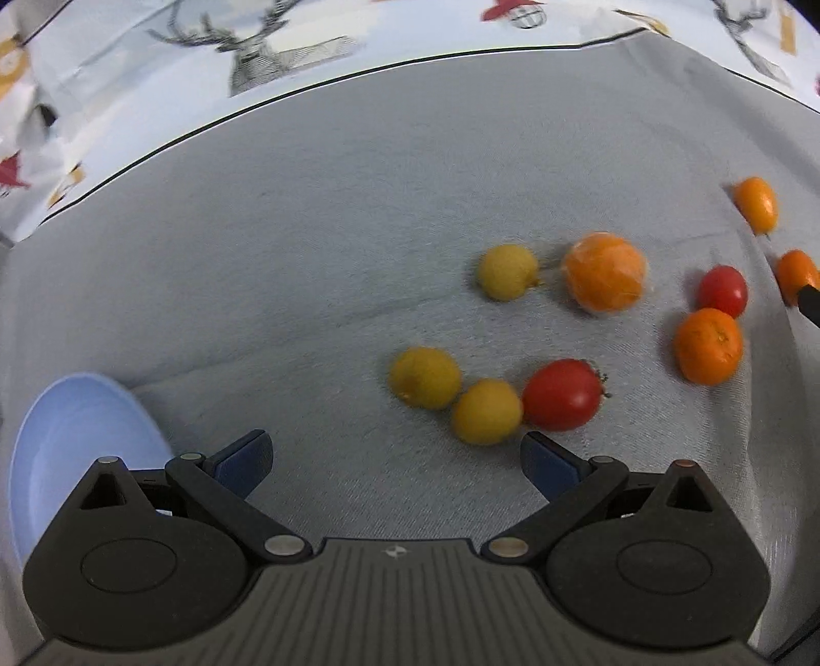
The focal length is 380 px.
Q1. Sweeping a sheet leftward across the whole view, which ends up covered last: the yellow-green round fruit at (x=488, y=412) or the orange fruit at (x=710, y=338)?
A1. the yellow-green round fruit

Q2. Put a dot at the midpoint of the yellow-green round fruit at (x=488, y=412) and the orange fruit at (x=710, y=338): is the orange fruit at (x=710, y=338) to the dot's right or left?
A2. right

